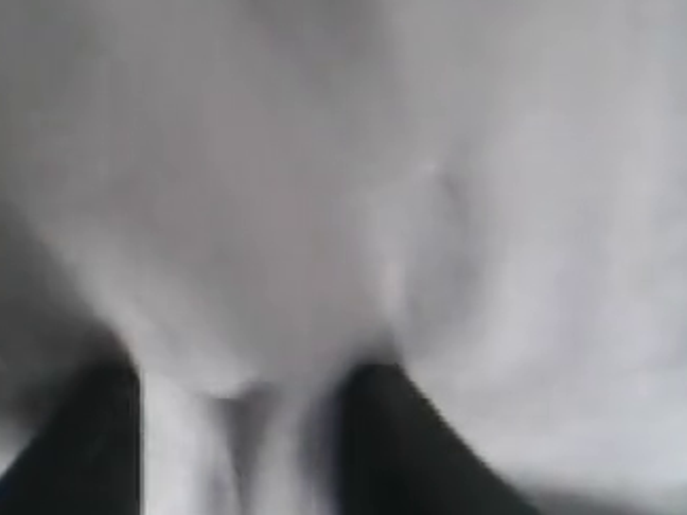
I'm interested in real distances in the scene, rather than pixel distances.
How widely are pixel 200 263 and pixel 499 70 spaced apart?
3.8 cm

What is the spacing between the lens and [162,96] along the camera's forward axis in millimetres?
103

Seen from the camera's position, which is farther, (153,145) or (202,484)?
(202,484)

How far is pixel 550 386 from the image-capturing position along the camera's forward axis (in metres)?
0.13

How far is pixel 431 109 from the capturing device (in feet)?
0.36

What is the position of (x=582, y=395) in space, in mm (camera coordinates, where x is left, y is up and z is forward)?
(-29, -17, 134)

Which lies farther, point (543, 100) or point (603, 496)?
point (603, 496)

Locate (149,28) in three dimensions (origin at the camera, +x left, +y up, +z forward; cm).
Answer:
(1.9, 2.2, 10.0)

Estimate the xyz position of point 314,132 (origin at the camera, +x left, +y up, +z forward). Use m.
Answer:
(0.003, 0.013, 0.109)

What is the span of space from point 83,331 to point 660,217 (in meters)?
0.07

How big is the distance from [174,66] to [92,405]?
0.04 meters

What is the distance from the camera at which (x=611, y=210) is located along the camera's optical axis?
121mm

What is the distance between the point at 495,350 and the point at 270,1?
0.05 m

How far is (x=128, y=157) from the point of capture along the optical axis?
105mm

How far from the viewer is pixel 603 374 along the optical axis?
133mm

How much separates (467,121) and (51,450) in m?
0.05

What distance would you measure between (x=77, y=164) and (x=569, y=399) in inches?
2.65

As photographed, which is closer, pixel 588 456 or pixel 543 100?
pixel 543 100

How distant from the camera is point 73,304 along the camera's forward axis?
11.3 centimetres

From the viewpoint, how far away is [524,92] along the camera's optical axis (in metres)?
0.11

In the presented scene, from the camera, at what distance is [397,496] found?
0.306 ft
